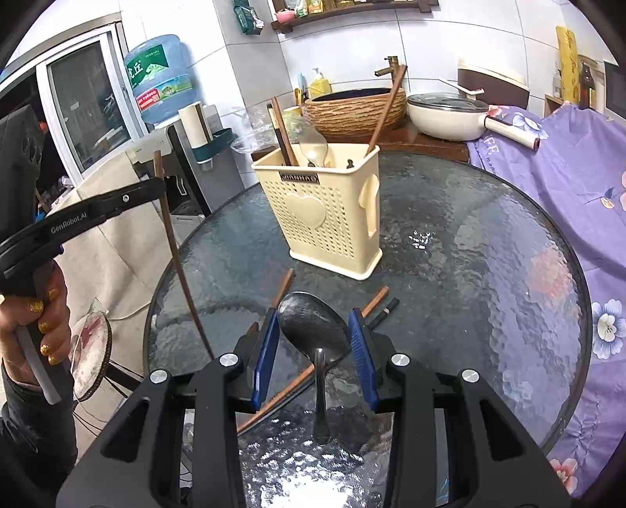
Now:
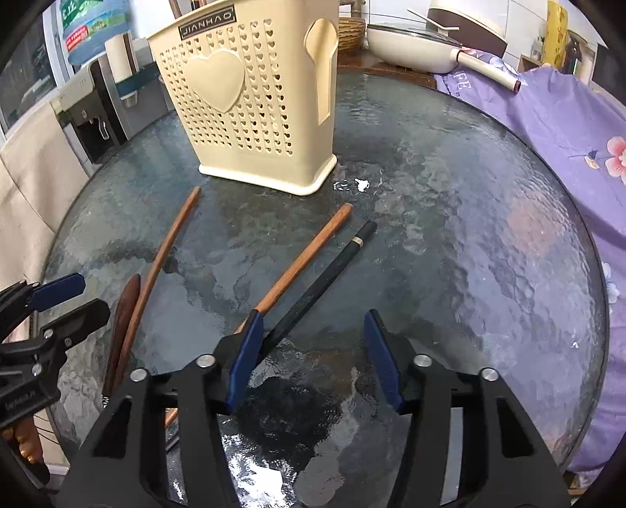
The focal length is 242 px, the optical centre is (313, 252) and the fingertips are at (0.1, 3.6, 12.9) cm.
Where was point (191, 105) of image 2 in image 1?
[288, 218]
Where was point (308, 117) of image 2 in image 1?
[363, 237]
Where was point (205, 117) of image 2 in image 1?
[298, 227]
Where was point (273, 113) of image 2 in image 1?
[342, 235]
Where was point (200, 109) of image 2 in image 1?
[294, 221]
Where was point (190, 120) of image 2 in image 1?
[286, 225]
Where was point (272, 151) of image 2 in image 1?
[342, 254]
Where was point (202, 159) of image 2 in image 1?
[293, 247]
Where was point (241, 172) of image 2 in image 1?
[321, 261]
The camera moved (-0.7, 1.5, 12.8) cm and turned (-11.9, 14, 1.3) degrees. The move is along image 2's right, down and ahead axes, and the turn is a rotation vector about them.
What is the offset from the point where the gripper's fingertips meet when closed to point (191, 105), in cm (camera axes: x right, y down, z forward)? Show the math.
In image 1: (288, 218)
Lens distortion: too large to triangulate
Depth ≈ 15.0 cm
Right of the camera ≈ -9.9 cm
Down from the camera ≈ -11.9 cm
Offset = (right, down, depth) - fingertips = (-9.9, -11.9, 15.0) - (0.1, 3.6, 12.9) = (-10.0, -15.5, 2.1) cm
Would the fingertips close on that exact spot? no
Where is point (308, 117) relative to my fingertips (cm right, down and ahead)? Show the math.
In image 1: (363, 237)
Lens distortion: too large to triangulate
Depth ≈ 13.7 cm
Right of the camera ≈ -0.3 cm
Down from the camera ≈ -8.6 cm
Offset = (right, down, depth) - fingertips = (-0.3, -8.6, 13.7) - (0.1, 3.6, 12.9) = (-0.4, -12.2, 0.8) cm
Would the fingertips close on that exact spot? no
